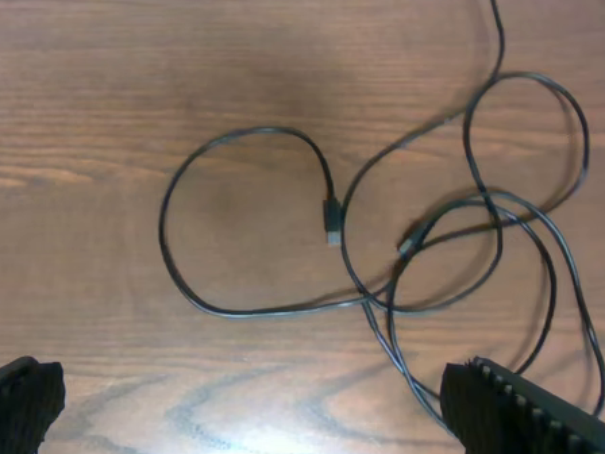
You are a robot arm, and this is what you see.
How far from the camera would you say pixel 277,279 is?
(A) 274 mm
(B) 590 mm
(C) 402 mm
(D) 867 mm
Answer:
C
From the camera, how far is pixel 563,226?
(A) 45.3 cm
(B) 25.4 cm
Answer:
A
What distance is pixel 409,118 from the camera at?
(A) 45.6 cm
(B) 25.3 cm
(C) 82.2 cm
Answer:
A
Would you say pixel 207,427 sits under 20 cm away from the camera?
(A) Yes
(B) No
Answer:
B
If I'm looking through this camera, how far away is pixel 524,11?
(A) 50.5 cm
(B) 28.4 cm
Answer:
A
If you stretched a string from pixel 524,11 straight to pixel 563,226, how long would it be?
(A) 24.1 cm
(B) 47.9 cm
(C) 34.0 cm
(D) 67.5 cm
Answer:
A
